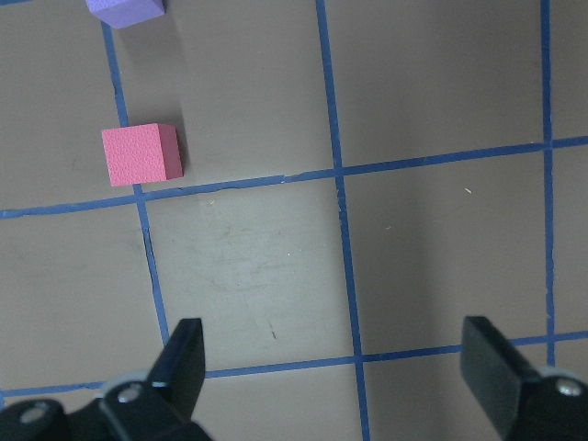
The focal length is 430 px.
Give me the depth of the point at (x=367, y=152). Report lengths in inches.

19.6 inches

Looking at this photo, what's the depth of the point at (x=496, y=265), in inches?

20.4 inches

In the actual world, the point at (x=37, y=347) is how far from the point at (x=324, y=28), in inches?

21.0 inches

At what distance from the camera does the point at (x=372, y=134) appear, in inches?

19.4 inches

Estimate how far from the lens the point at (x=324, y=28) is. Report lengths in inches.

18.7 inches

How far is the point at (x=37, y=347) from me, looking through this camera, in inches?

21.8 inches

